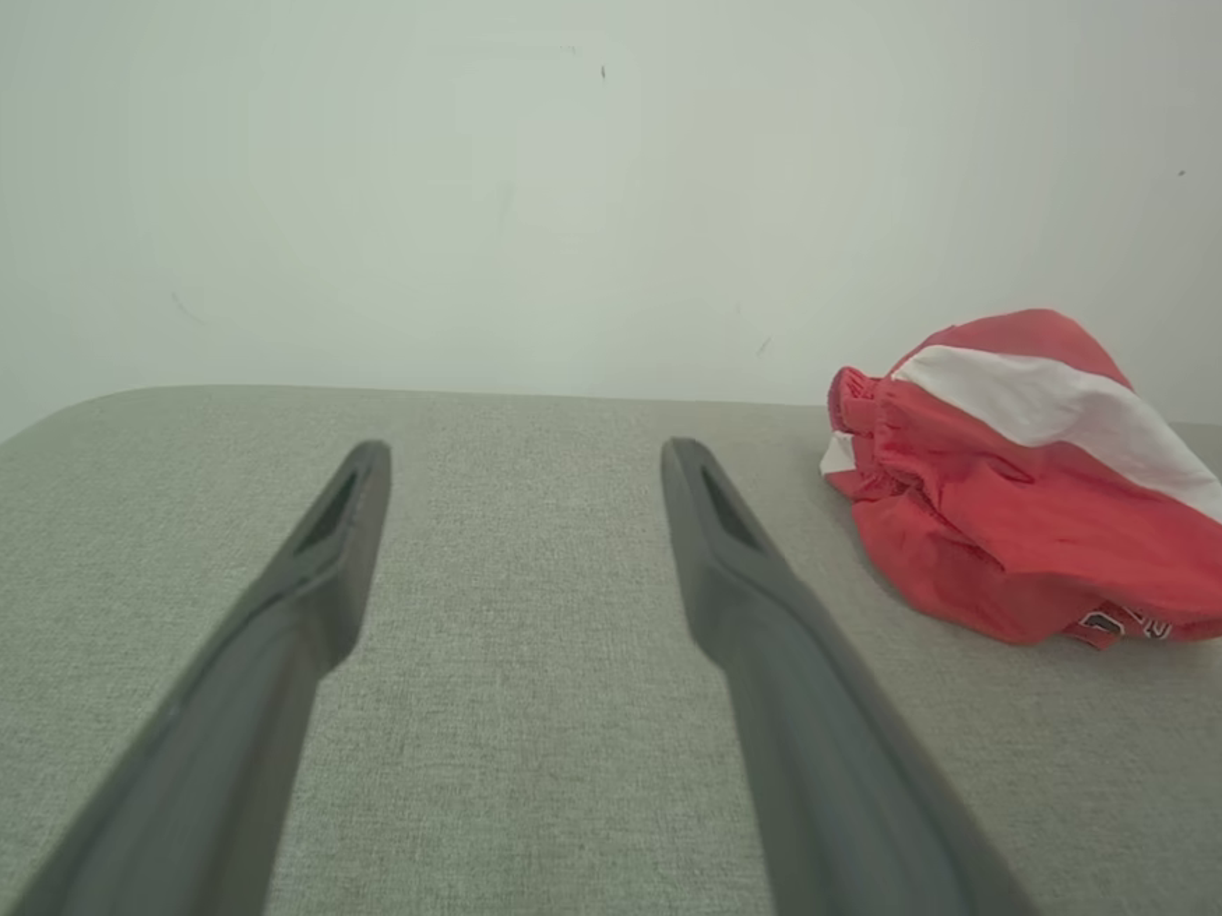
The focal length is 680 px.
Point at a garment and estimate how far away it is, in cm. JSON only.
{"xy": [1035, 483], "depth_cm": 28.1}
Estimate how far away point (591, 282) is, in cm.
65.5
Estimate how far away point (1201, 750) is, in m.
0.244
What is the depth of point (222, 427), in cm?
46.1
